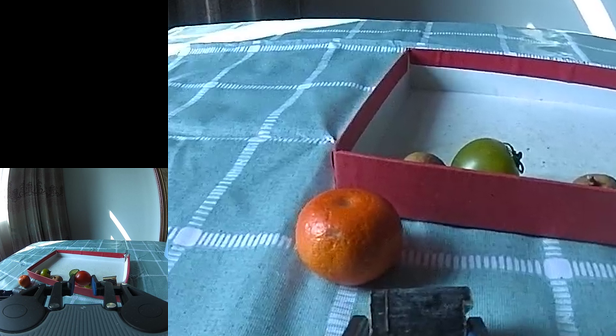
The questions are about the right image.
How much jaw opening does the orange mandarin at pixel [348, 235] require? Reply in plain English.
The orange mandarin at pixel [348, 235] has a width of 4.5 centimetres.

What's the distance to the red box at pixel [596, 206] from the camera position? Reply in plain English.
The distance from the camera to the red box at pixel [596, 206] comes out to 21.3 centimetres.

